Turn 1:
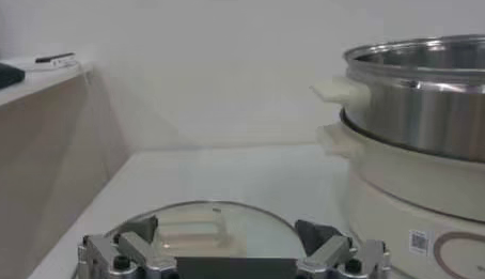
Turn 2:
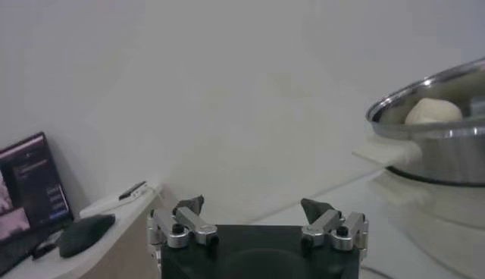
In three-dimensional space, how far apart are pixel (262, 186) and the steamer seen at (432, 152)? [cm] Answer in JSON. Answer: {"value_cm": 44.2}
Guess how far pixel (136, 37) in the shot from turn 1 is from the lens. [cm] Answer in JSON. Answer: {"value_cm": 70.2}
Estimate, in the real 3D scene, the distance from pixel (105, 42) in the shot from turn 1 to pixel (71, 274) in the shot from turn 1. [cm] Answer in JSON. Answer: {"value_cm": 47.4}
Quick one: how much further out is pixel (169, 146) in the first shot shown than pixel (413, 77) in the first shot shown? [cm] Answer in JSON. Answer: {"value_cm": 46.1}
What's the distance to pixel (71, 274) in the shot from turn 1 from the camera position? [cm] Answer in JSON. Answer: {"value_cm": 41.9}
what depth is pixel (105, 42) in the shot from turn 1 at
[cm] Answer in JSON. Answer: {"value_cm": 70.8}
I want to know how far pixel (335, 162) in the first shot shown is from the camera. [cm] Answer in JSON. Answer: {"value_cm": 66.2}
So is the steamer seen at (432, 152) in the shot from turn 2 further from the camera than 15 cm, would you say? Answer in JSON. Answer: {"value": true}
